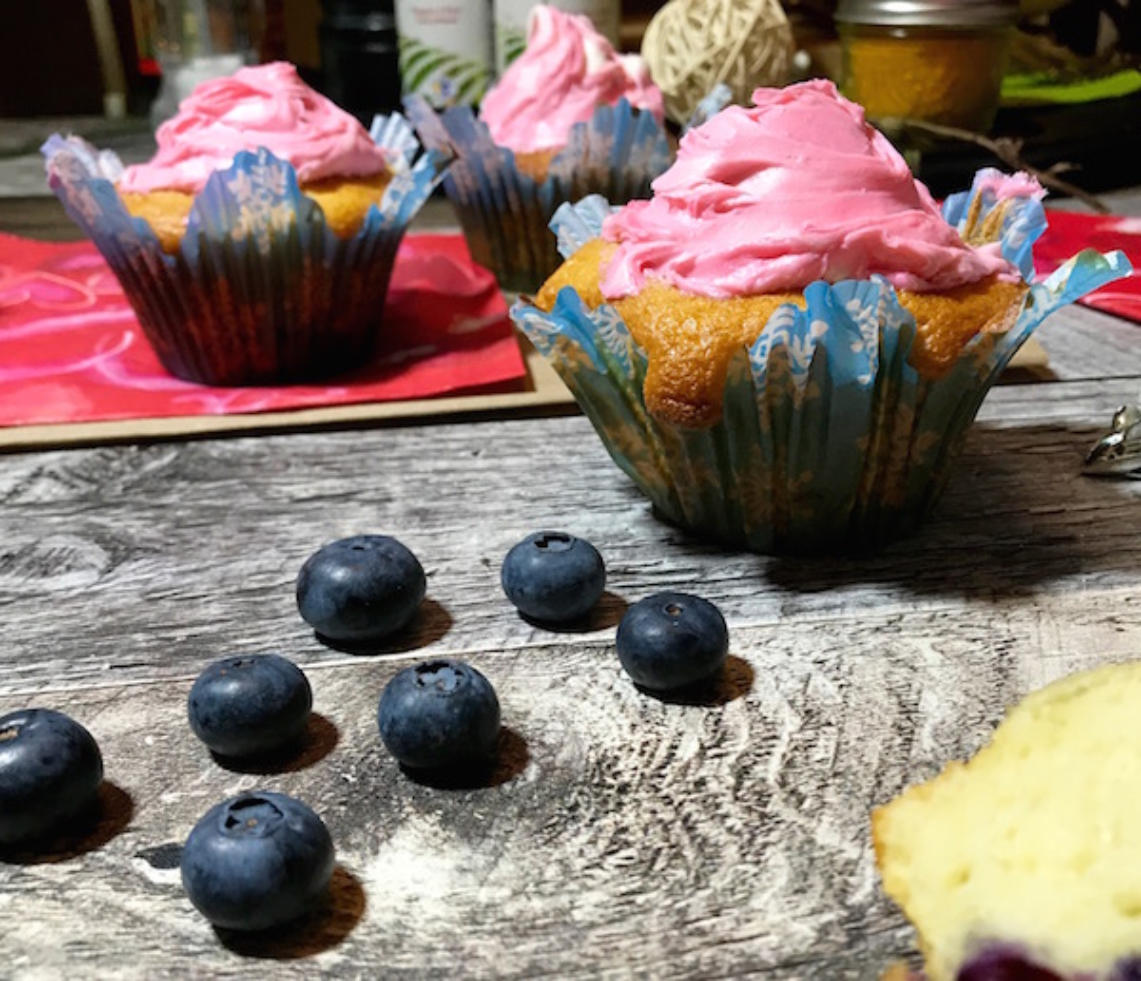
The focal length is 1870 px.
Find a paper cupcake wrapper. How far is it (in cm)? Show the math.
Pixel: (797, 403)
Edges: (592, 421), (1128, 267)
Size in pixels = sqrt((1128 - 592)^2 + (421 - 267)^2) = 558 px
True size ≈ 7.8 cm
Distance from the camera = focal length * true size / size in pixels = 1870 * 7.8 / 558 = 26.1 cm
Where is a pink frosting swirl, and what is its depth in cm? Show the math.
Pixel: (788, 210)
Edges: (617, 213), (997, 248)
Size in pixels = sqrt((997 - 617)^2 + (248 - 213)^2) = 382 px
True size ≈ 5.2 cm
Distance from the camera = focal length * true size / size in pixels = 1870 * 5.2 / 382 = 25.5 cm
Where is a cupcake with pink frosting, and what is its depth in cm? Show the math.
Pixel: (797, 326)
Edges: (563, 371), (1122, 257)
Size in pixels = sqrt((1122 - 563)^2 + (371 - 257)^2) = 571 px
True size ≈ 7.8 cm
Distance from the camera = focal length * true size / size in pixels = 1870 * 7.8 / 571 = 25.5 cm
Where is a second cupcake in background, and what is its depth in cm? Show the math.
Pixel: (253, 227)
Edges: (82, 227), (406, 227)
Size in pixels = 406 - 82 = 324 px
True size ≈ 5.7 cm
Distance from the camera = focal length * true size / size in pixels = 1870 * 5.7 / 324 = 32.9 cm
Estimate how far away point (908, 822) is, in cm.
20.1
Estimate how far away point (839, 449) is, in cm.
25.8
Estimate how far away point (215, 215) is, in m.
0.315
